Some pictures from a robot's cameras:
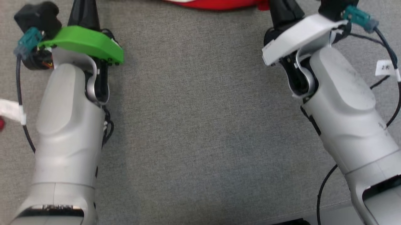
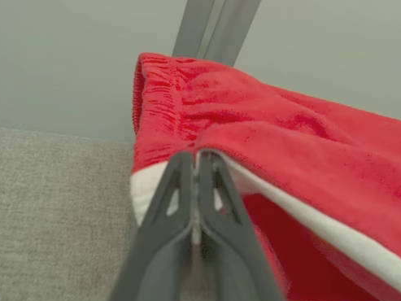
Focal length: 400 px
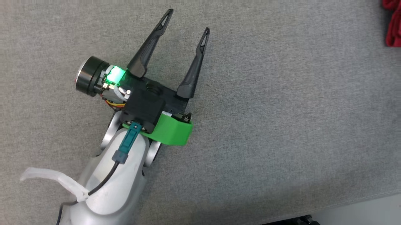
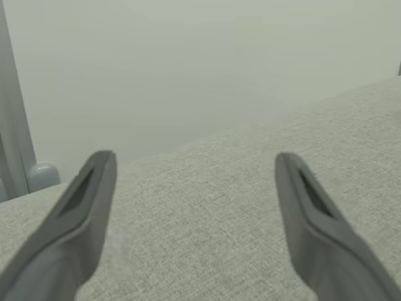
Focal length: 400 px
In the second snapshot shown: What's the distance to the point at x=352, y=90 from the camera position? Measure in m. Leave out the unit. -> 0.530
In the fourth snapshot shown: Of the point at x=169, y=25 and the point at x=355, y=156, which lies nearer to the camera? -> point at x=355, y=156
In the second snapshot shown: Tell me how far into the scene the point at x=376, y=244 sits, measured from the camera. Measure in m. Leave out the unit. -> 0.134
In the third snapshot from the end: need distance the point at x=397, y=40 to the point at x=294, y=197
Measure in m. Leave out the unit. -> 0.440
